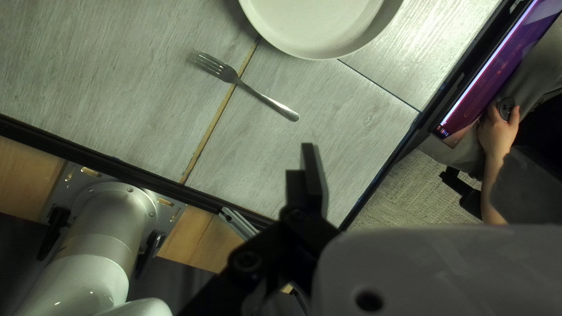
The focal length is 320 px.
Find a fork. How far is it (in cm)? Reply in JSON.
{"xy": [213, 66], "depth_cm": 45.4}
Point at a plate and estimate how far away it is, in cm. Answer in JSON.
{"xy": [319, 30], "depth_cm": 45.9}
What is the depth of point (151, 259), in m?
0.54
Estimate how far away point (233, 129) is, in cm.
50.0
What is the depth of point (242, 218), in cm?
53.6
